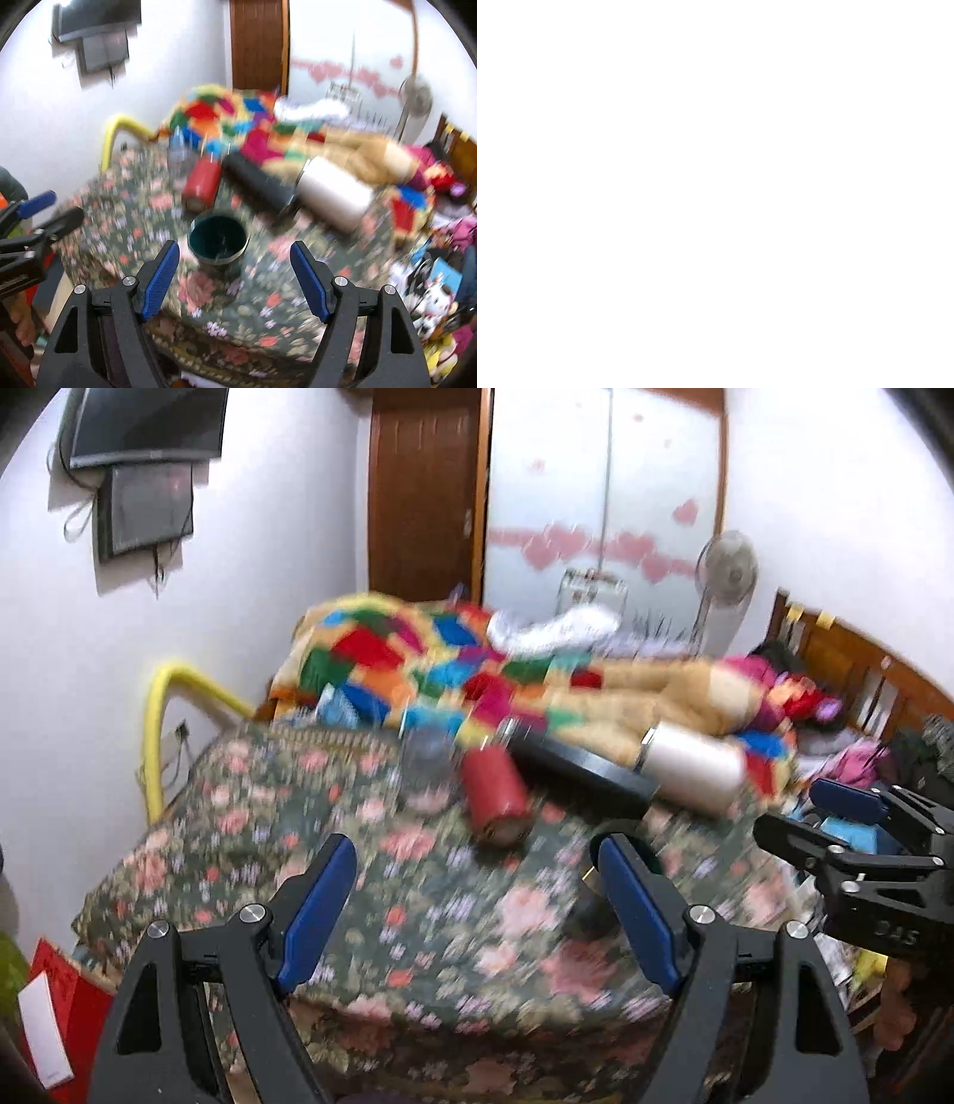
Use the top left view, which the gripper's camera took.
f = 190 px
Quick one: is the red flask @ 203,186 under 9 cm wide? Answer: yes
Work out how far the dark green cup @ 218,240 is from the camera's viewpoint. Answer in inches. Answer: 10.2 in
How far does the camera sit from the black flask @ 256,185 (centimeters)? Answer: 32.5 cm
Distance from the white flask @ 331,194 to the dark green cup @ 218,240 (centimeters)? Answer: 19.7 cm
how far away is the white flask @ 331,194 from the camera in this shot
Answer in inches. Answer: 11.0 in
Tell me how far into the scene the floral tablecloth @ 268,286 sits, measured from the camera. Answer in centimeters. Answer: 24.5 cm
